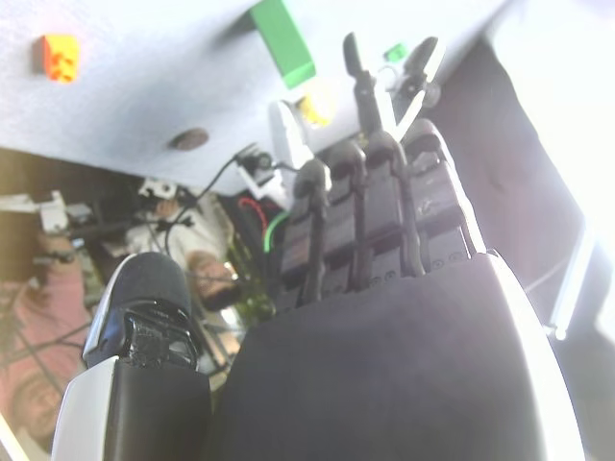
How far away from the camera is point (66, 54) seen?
0.20m
